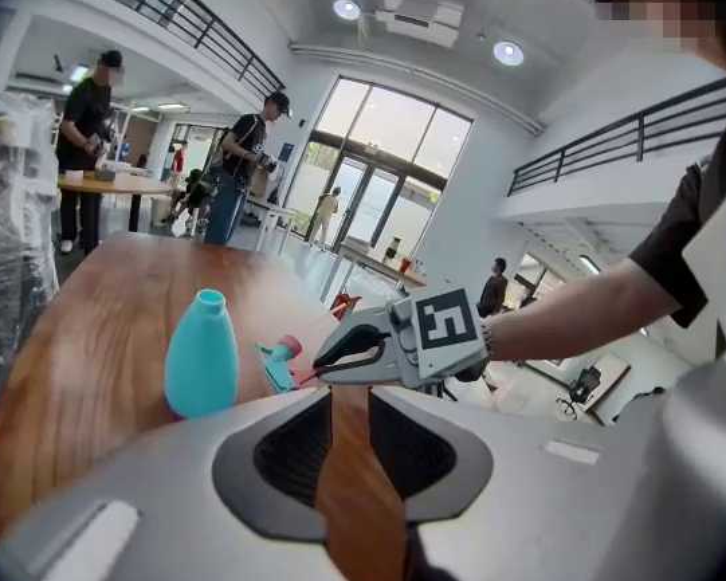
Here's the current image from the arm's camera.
Operator: Can you measure the bottle at x=200, y=352 to the surface at x=439, y=149?
Robot: Just about 5.48 m.
Operator: Q: distance between the surface at x=375, y=285 and the surface at x=313, y=196?
Robot: Around 2.80 m.
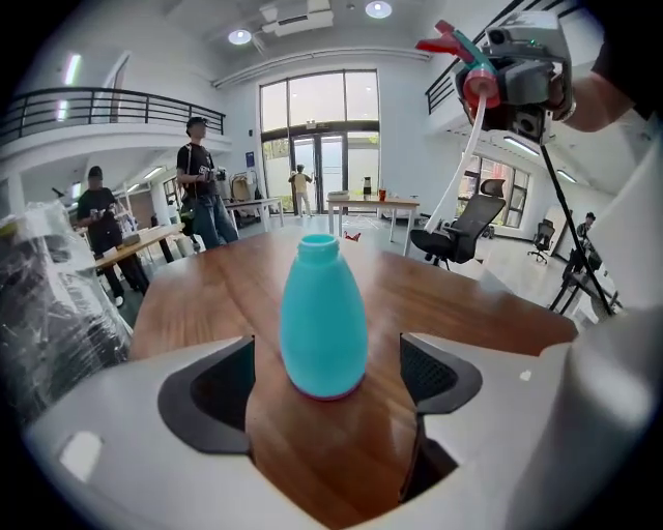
Operator: Can you measure the surface at x=247, y=186 to the surface at x=429, y=375?
Robot: Just about 5.36 m.
Operator: Q: distance between the surface at x=393, y=160 and the surface at x=194, y=251?
Robot: Around 5.15 m.
